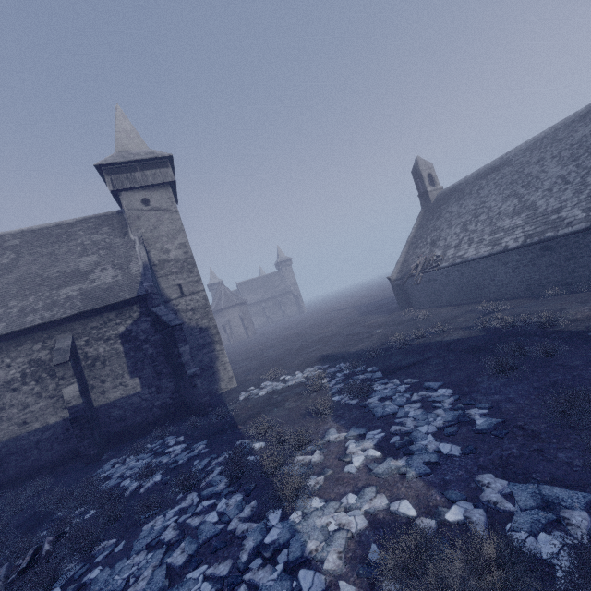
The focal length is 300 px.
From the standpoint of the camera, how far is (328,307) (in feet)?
218

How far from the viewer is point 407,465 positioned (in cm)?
600

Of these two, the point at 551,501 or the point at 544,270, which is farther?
the point at 544,270

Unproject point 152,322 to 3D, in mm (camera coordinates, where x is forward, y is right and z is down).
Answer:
(15766, -7612, 1453)

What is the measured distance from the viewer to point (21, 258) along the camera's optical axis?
16.4 metres

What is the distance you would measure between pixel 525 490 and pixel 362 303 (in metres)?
44.4

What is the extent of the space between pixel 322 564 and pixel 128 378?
1389cm

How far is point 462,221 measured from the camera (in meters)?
21.9

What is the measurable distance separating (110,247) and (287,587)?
1848 cm

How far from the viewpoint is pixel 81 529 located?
733 cm

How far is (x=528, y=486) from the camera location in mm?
4629

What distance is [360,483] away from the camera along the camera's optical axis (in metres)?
6.11

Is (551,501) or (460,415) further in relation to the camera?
(460,415)

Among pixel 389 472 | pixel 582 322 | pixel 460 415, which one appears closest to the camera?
pixel 389 472

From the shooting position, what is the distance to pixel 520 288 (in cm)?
1691

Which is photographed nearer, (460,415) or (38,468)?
(460,415)

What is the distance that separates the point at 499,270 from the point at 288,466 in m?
17.1

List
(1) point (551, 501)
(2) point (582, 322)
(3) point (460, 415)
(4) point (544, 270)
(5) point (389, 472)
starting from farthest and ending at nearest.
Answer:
(4) point (544, 270) > (2) point (582, 322) > (3) point (460, 415) > (5) point (389, 472) > (1) point (551, 501)

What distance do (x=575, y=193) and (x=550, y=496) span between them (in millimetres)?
16483

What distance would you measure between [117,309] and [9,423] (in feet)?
21.9

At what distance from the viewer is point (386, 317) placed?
26.1 meters

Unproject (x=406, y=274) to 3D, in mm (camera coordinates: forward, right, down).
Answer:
(25109, 9455, -1766)

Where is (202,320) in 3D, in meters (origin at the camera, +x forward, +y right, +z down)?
(18.84, -5.92, 1.62)
